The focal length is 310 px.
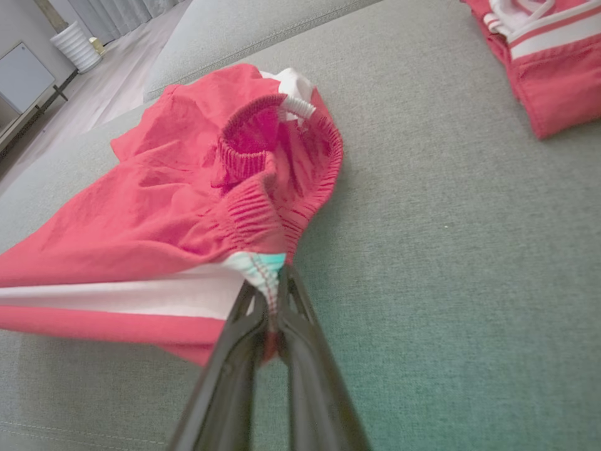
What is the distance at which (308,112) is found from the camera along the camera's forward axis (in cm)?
19.0

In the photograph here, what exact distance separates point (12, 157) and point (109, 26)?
2.177 m

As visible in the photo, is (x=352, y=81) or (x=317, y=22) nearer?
(x=352, y=81)

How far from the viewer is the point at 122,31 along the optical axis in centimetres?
340.9

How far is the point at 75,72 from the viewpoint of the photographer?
2.985 m

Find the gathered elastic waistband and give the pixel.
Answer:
(249, 148)

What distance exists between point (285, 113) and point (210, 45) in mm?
538

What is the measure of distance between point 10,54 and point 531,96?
311.2 cm

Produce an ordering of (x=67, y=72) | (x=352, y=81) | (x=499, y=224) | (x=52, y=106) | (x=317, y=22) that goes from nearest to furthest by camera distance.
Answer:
(x=499, y=224) < (x=352, y=81) < (x=317, y=22) < (x=52, y=106) < (x=67, y=72)

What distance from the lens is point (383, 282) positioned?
0.554 ft

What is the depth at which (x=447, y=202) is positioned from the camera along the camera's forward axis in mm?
181

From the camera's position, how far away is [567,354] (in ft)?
0.430

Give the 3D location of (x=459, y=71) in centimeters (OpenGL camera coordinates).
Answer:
(11.3, 10.9, -23.8)

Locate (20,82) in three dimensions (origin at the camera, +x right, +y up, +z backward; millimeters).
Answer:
(-2048, 1063, -2078)

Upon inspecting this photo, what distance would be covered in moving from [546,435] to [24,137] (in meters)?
3.310

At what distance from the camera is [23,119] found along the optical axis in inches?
81.32

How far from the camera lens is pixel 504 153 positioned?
0.612 feet

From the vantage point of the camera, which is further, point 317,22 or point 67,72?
point 67,72
